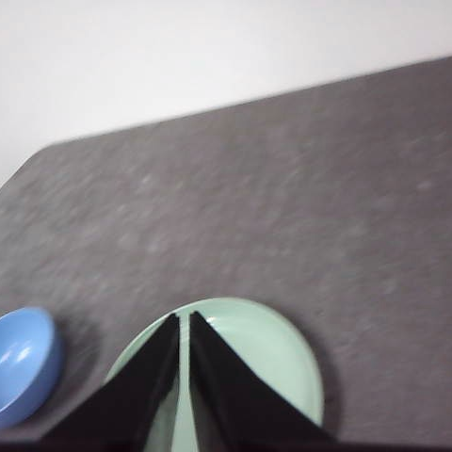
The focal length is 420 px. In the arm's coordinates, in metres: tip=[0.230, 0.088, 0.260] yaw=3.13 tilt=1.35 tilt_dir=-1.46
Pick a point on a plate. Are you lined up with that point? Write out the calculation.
Plate: at (268, 353)
Going straight down, the gripper lands: below the picture
Error right in the picture ≈ -0.029 m
Error up in the picture ≈ 0.156 m
Picture right, in the arm's axes = (cos(yaw), sin(yaw)) = (cos(3.13), sin(3.13)) = (-1.000, 0.012)
Picture up, in the arm's axes = (-sin(yaw), cos(yaw)) = (-0.012, -1.000)
Move = error right · picture right + error up · picture up = -0.029 · (-1.000, 0.012) + 0.156 · (-0.012, -1.000) = (0.027, -0.156) m
Target = tip + move = (0.230, 0.088) + (0.027, -0.156) = (0.257, -0.068) m
Distance to move = √(0.027² + (-0.156)²) = 0.158 m
Lined up (within 0.02 m)? 0.158 ≥ 0.02, so no
